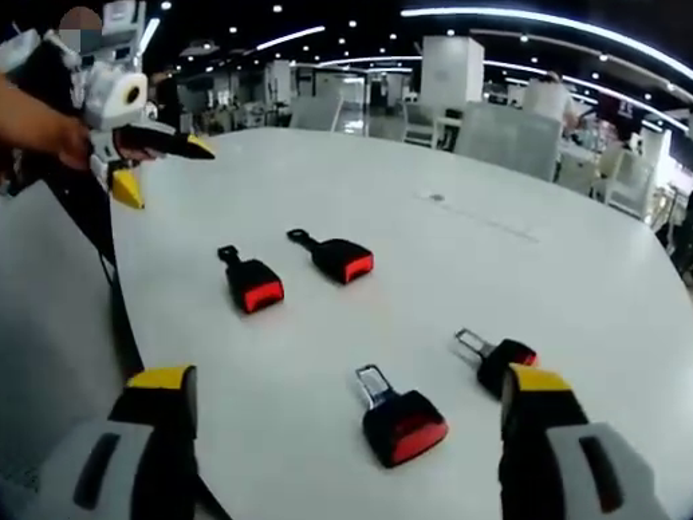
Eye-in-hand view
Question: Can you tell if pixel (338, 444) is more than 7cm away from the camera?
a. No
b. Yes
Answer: b

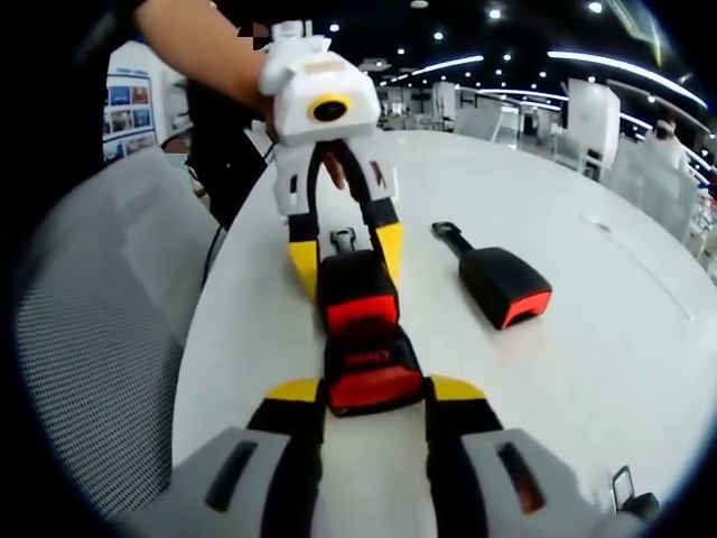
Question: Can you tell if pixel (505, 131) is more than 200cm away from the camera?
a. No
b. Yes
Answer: b

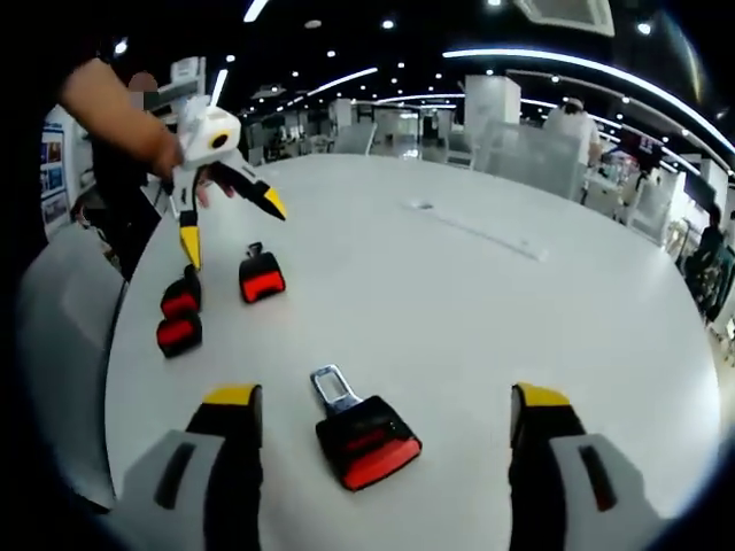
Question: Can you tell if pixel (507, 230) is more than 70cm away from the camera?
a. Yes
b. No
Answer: b

